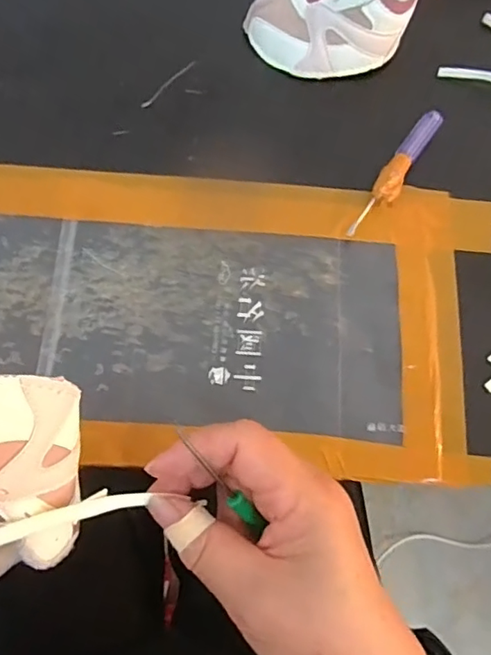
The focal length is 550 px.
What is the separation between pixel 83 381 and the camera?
346 millimetres

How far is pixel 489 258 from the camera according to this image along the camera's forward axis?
40.0 cm

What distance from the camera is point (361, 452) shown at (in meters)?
0.34

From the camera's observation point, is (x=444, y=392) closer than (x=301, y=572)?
No

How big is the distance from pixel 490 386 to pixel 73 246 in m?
0.29

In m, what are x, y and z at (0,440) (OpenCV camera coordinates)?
(-0.088, 0.040, 0.194)

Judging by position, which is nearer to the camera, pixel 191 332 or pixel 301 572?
pixel 301 572

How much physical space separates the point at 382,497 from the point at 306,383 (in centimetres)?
81.3

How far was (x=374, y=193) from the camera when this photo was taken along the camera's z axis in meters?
0.40

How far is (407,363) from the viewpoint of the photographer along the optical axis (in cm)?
36.4

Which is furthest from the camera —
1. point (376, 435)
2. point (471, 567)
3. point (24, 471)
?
point (471, 567)

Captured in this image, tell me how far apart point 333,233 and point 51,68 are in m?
0.27

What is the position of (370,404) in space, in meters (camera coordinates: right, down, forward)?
(0.080, 0.049, 0.354)

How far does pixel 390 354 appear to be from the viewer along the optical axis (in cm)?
36.6

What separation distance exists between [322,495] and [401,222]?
0.24m

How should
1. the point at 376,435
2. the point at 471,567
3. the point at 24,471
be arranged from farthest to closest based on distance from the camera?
the point at 471,567, the point at 376,435, the point at 24,471

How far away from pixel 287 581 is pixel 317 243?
0.779 feet

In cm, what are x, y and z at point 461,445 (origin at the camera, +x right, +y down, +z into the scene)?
(13.5, 7.4, 34.8)

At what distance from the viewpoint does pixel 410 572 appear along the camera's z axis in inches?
40.29

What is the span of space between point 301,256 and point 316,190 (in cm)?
5.1

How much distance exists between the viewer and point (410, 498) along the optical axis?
3.511 ft

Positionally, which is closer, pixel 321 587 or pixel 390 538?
pixel 321 587

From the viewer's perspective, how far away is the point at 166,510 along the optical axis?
24.2 centimetres
